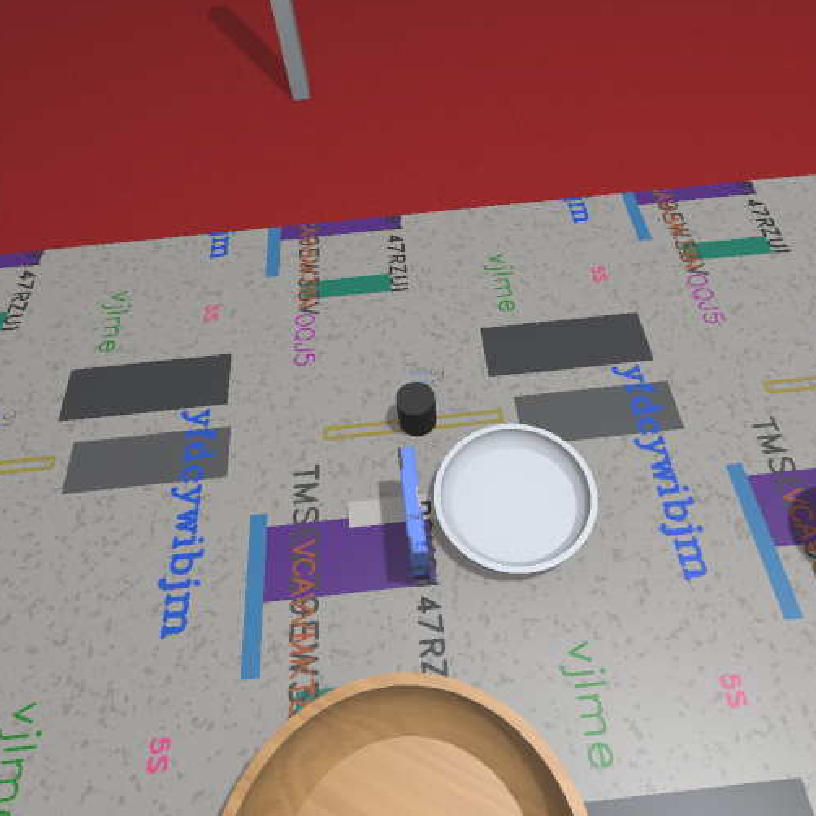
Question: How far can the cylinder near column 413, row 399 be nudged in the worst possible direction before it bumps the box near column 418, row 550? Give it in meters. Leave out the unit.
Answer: 0.03

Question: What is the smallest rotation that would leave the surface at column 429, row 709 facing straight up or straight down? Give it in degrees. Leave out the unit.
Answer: 60

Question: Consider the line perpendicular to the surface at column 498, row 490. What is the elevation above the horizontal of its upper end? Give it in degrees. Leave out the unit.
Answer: 90

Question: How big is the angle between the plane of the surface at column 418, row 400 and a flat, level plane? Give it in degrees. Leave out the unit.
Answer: 0

